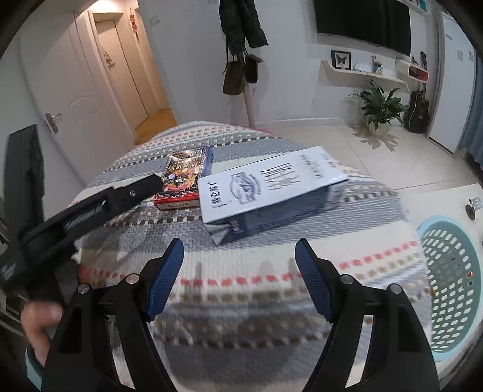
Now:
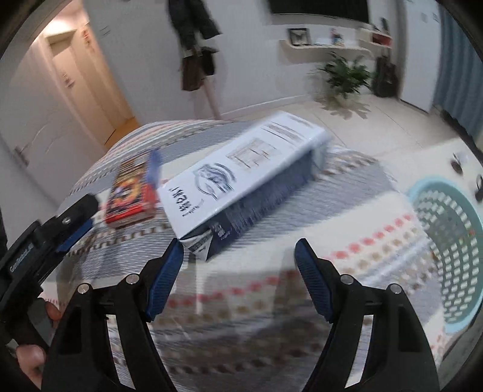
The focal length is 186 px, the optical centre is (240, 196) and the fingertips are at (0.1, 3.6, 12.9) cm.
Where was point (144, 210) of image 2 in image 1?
[198, 199]
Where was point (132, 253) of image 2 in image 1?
[177, 234]
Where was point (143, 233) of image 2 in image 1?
[191, 219]
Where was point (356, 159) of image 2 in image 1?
[376, 189]
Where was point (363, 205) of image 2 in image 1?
[376, 228]
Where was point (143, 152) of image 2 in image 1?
[197, 148]
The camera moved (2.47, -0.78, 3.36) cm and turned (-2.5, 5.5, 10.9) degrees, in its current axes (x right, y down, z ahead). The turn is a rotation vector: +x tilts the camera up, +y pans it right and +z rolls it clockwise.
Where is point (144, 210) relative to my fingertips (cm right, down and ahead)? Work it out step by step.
Match in image 1: (198, 199)
Lens distortion: too large to triangulate
Estimated depth ≈ 15.4 cm
Right of the camera ≈ -8.9 cm
Down from the camera ≈ 1.3 cm
Offset = (right, down, depth) − fingertips = (-8.9, 1.3, 15.4) − (0.1, 3.6, 12.9) = (-9.0, -2.3, 2.5) cm
Between the fingers? no
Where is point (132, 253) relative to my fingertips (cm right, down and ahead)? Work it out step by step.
Match in image 1: (177, 234)
Lens distortion: too large to triangulate
Estimated depth ≈ 14.8 cm
Right of the camera ≈ -10.2 cm
Down from the camera ≈ 5.4 cm
Offset = (right, down, depth) − fingertips = (-10.2, 5.4, 14.8) − (0.1, 3.6, 12.9) = (-10.3, 1.8, 1.9) cm
Between the fingers? no
